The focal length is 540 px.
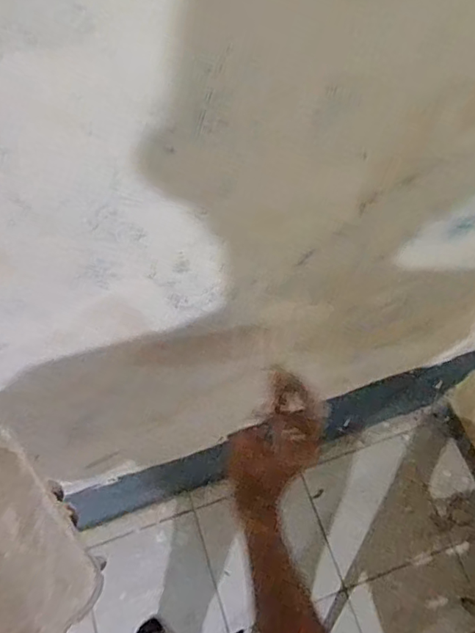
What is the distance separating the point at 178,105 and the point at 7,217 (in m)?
0.12

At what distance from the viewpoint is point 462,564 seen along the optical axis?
140.0cm

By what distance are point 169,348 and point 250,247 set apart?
0.17 metres

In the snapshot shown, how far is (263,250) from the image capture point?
1.569ft

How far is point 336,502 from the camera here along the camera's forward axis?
1.48 metres

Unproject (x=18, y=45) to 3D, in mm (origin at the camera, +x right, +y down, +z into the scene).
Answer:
(-99, -123, 242)

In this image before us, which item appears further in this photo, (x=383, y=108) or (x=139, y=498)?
(x=139, y=498)

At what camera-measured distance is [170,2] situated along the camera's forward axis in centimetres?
24.6

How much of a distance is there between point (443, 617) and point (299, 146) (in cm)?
138.2

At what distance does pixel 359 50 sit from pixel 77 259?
0.23 metres

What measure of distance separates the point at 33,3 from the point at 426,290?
59.0 cm

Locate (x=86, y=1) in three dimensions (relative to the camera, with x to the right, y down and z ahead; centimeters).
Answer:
(-6.7, -13.9, 23.5)

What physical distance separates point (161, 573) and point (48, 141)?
1.38m

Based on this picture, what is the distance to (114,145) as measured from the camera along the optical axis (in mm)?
312

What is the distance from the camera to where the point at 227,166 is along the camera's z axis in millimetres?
359

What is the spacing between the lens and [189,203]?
1.253ft

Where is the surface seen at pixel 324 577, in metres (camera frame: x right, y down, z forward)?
(0.224, 0.672, 1.427)

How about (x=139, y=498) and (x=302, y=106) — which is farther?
(x=139, y=498)

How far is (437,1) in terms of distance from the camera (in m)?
0.29

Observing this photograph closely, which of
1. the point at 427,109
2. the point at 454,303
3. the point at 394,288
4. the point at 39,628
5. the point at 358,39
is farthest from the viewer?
the point at 454,303

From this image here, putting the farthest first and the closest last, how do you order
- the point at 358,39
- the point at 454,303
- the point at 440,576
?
1. the point at 440,576
2. the point at 454,303
3. the point at 358,39

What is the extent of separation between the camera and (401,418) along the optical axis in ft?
5.09

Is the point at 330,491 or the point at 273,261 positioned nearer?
the point at 273,261
